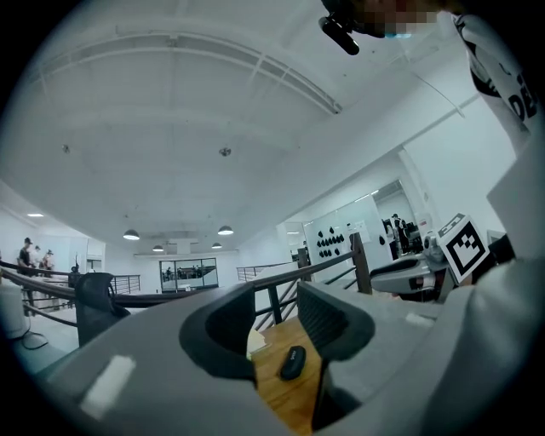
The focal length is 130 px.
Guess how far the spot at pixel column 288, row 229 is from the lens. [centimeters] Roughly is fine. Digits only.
459

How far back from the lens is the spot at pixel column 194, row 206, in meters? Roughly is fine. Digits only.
3.92

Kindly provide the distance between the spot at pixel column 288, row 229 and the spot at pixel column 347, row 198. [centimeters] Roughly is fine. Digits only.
223

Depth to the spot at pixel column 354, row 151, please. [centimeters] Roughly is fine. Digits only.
177

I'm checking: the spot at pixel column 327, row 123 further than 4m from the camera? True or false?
false

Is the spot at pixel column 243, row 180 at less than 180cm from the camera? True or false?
false

